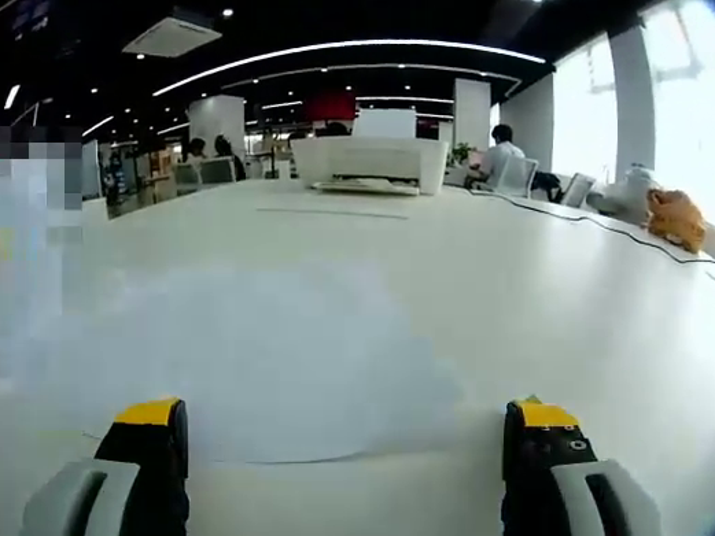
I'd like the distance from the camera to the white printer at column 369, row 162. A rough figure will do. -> Around 75 cm.
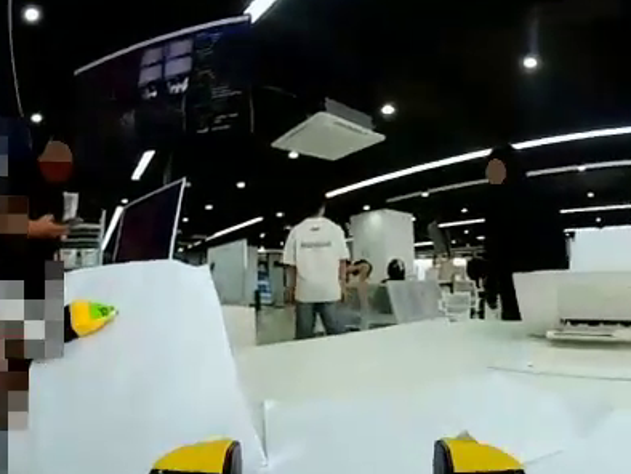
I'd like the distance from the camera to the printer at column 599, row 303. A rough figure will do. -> Around 51 cm.
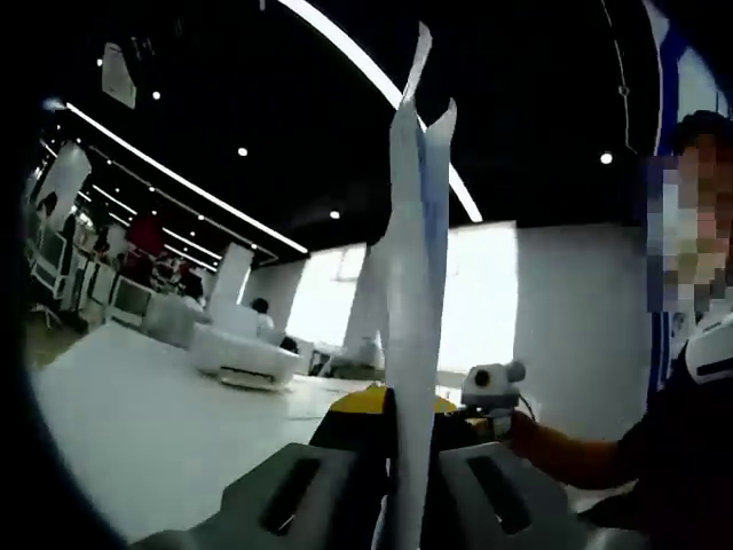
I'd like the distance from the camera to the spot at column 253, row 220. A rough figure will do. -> Around 364 cm.
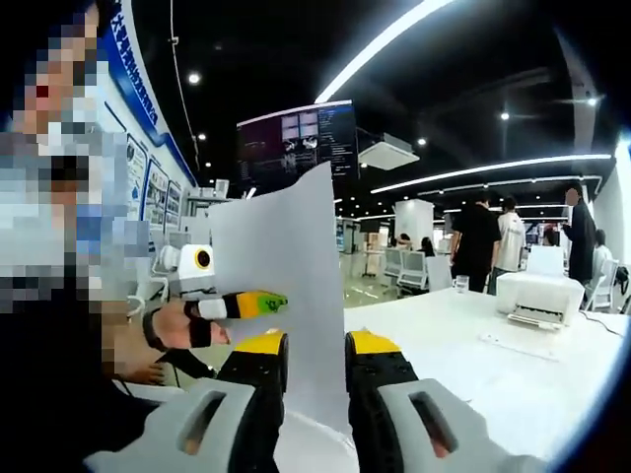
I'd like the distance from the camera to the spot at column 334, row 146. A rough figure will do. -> Around 79 cm.
